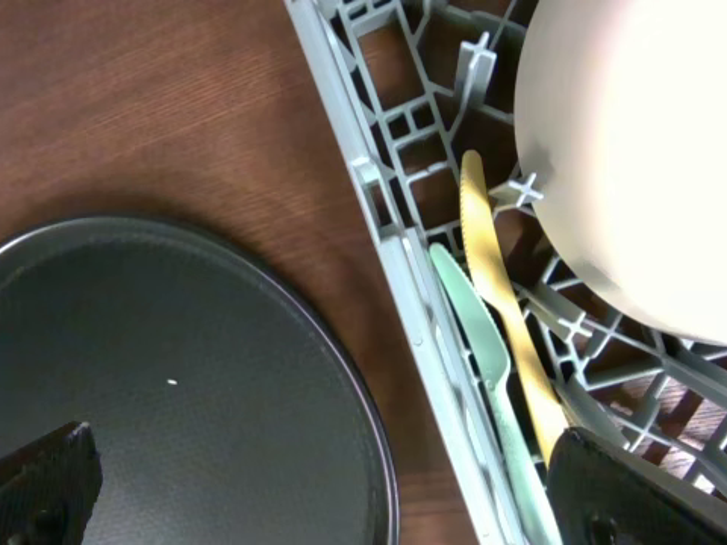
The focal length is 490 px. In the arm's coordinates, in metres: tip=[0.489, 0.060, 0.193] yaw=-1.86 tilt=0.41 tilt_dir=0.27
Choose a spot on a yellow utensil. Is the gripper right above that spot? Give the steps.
Yellow utensil: at (482, 247)
Where the gripper would land: (403, 304)
Gap right in the image ≈ 0.042 m
Gap up in the image ≈ 0.034 m
Image right, in the arm's axes = (cos(yaw), sin(yaw)) = (cos(-1.86), sin(-1.86)) = (-0.285, -0.958)
Image up, in the arm's axes = (-sin(yaw), cos(yaw)) = (0.958, -0.285)
Move = gap right × image right + gap up × image up = 0.042 × (-0.285, -0.958) + 0.034 × (0.958, -0.285) = (0.021, -0.050) m
Goal = tip + move = (0.489, 0.060) + (0.021, -0.050) = (0.510, 0.010) m
Length of the move = √(0.021² + (-0.050)²) = 0.054 m
Lined up (within 0.02 m)? 0.054 ≥ 0.02, so no
